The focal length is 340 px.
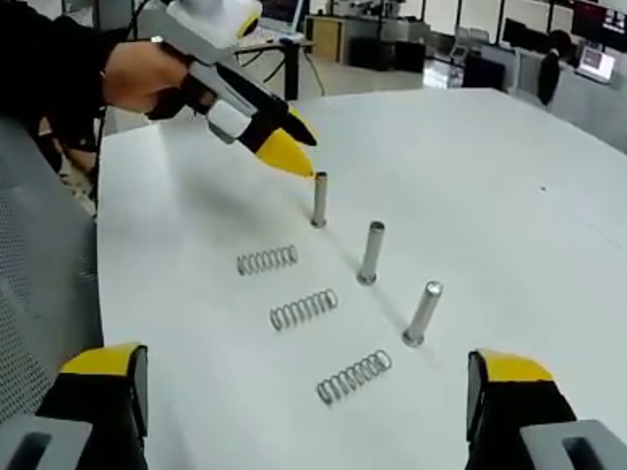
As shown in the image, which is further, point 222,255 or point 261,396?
point 222,255

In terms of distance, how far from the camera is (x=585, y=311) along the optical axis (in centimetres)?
25.8

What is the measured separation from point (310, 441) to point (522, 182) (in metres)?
0.475

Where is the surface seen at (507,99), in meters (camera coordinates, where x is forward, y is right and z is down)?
(0.915, 0.632, -0.419)

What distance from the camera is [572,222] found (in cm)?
38.0

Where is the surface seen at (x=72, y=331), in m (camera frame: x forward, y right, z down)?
(0.228, -0.200, 0.086)

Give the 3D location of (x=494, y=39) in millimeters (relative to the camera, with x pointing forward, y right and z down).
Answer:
(4464, 3084, -3163)

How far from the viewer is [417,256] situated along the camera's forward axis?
32.1 centimetres

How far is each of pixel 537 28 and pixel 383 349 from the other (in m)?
6.494

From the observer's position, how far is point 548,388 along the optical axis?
0.245ft

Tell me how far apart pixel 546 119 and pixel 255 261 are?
3.142 ft

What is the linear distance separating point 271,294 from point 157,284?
0.327 ft

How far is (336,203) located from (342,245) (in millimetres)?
73

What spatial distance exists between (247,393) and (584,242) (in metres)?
0.428

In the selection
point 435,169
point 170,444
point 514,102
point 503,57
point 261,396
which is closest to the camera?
point 170,444

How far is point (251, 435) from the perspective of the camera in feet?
0.600

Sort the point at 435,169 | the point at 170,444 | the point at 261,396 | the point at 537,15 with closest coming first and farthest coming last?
the point at 170,444 → the point at 261,396 → the point at 435,169 → the point at 537,15

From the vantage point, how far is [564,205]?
416mm

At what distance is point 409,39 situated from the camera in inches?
180.24

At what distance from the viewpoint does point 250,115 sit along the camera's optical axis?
0.261 m

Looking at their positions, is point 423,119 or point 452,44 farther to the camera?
point 452,44

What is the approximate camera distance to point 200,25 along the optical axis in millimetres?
219

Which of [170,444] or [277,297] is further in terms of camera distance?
[277,297]
